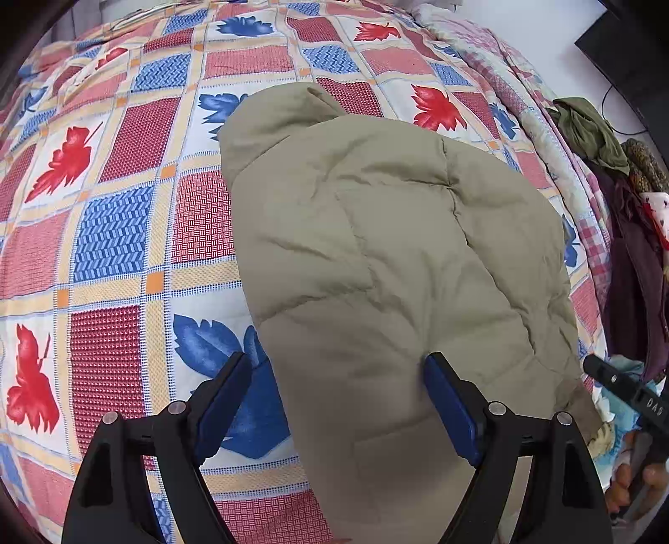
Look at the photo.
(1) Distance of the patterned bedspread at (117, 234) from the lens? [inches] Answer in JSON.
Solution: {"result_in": 7.0}
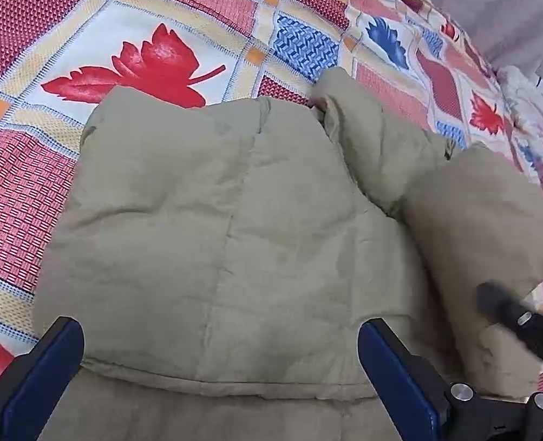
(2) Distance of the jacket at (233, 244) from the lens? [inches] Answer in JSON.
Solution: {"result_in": 7.4}
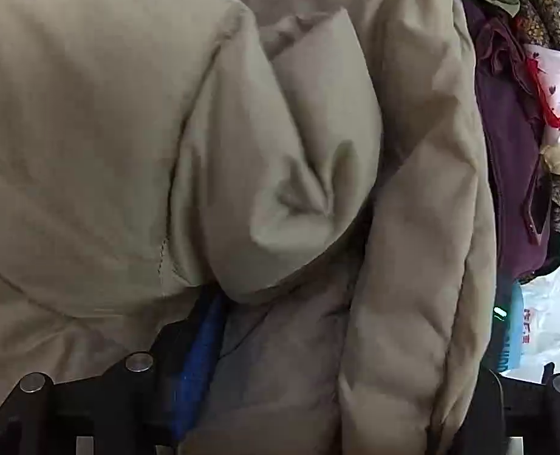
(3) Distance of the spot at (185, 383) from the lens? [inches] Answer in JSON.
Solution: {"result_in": 2.9}
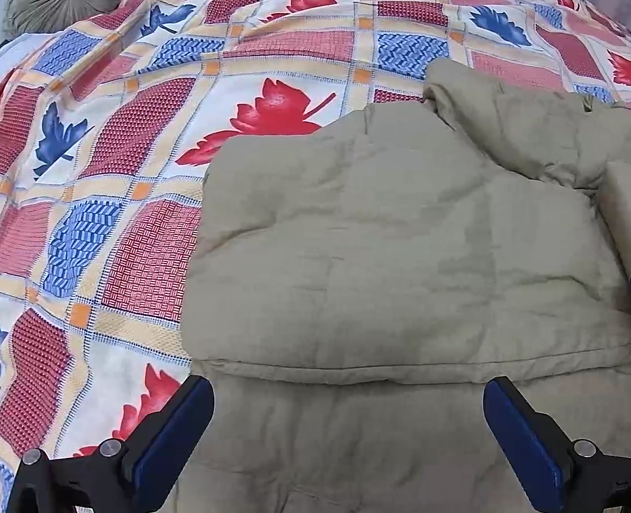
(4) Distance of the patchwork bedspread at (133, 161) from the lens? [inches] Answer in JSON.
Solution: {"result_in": 10.7}
